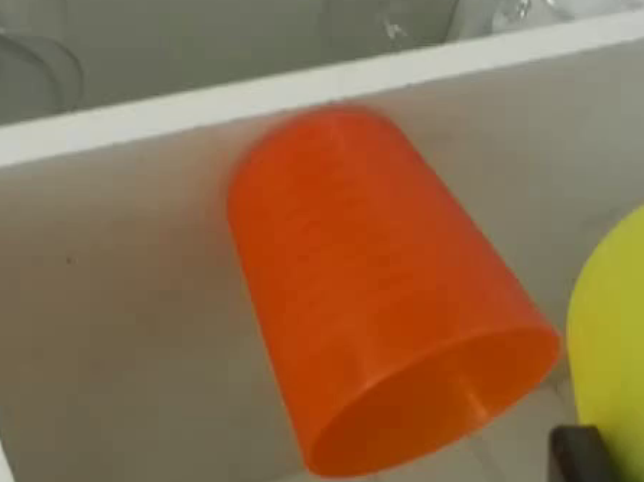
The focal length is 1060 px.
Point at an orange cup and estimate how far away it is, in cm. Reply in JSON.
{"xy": [403, 325], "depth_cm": 25.1}
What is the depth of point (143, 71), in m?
0.560
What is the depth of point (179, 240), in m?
0.314
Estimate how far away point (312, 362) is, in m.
0.261
